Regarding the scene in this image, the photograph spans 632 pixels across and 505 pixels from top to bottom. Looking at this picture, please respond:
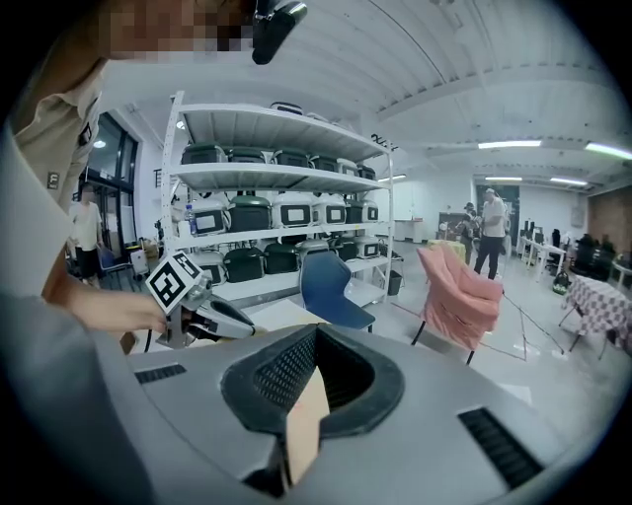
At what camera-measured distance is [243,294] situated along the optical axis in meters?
0.91

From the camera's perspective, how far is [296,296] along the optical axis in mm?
1773

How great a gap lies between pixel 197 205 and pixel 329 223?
3.203 ft

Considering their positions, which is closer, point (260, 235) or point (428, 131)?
point (260, 235)

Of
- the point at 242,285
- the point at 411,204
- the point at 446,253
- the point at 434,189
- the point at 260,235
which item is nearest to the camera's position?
the point at 260,235

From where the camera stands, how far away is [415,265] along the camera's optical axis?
9.897ft

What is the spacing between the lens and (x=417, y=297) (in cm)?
185.9

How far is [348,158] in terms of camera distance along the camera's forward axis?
1668mm

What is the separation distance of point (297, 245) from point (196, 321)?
1215 millimetres

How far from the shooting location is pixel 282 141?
1193mm

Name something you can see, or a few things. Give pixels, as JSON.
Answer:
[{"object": "pink-covered chair", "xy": [458, 292]}]

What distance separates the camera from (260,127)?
91.9cm

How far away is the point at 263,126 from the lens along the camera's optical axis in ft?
3.00

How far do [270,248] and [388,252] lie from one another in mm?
1326

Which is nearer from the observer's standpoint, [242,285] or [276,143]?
[242,285]

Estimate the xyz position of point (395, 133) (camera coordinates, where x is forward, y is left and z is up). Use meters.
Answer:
(2.270, -1.491, 2.279)

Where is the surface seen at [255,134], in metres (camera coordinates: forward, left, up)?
(1.013, 0.536, 0.978)

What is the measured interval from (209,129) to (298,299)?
1.87m
